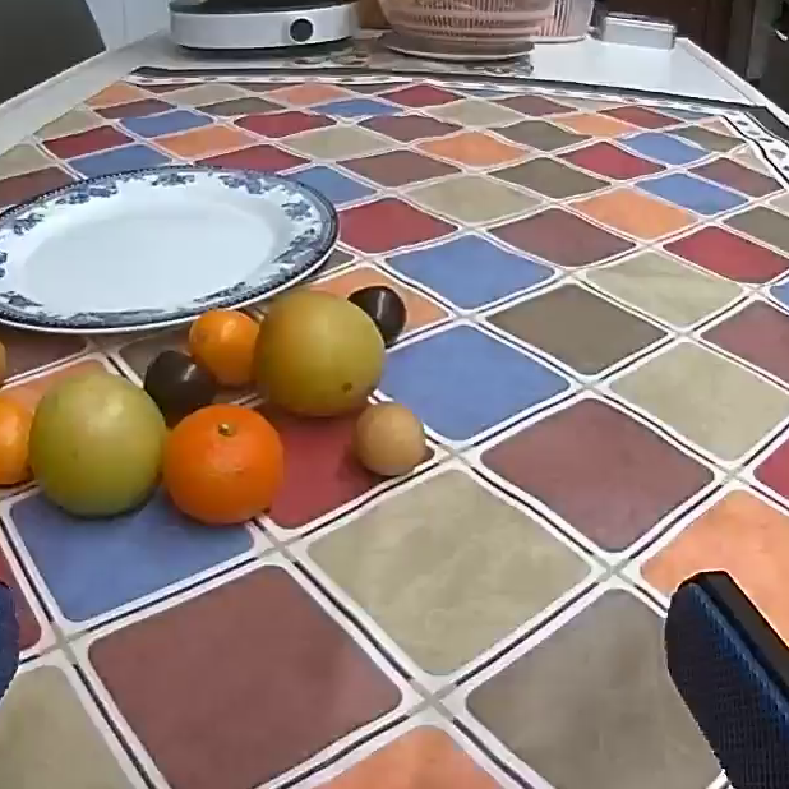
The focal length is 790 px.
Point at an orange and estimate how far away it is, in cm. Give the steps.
Location: (220, 464)
Opposite edges: (162, 460), (283, 468)
Span in the image = sqrt((283 - 162)^2 + (468 - 460)^2) = 121 px
Real span: about 3.9 cm
Depth = focal length * real span / span in the image = 790 * 3.9 / 121 = 25.5 cm
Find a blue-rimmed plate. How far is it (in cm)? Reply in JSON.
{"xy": [164, 244], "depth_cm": 44.1}
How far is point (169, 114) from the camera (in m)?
0.69
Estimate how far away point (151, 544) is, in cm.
24.8
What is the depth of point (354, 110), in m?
0.69
